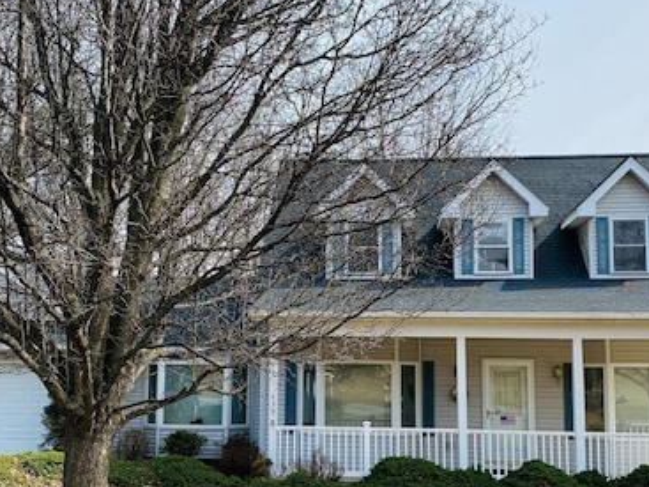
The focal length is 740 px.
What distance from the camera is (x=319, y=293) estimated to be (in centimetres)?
728

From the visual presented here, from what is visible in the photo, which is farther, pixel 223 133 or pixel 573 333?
pixel 573 333

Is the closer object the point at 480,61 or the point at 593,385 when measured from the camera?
the point at 480,61

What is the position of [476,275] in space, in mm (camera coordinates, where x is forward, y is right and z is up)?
(15230, 3096, -661)

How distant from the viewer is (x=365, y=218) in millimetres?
6588

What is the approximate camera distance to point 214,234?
21.9 ft

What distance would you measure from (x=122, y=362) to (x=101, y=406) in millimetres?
581

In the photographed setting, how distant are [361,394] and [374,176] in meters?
9.36

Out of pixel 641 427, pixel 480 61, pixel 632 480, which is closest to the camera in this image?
pixel 480 61

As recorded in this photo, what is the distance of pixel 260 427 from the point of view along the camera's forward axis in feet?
48.9

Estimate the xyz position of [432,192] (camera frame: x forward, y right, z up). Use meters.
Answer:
(6.34, 0.91, 0.43)

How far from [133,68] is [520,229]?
10.9 m

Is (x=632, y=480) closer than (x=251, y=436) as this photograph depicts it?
Yes

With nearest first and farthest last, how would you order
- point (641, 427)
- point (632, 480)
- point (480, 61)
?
point (480, 61), point (632, 480), point (641, 427)

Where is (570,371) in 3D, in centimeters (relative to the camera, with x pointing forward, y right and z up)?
(1476, 488, -254)

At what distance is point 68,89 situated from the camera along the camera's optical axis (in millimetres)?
6063

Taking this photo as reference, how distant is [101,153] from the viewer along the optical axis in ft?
20.0

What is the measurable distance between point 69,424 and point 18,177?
2550mm

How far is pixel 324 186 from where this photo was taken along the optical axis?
670 cm

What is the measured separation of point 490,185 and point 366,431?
5584mm

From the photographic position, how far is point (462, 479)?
12304mm

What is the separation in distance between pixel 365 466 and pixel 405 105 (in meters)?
9.02

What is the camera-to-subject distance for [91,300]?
6481 millimetres
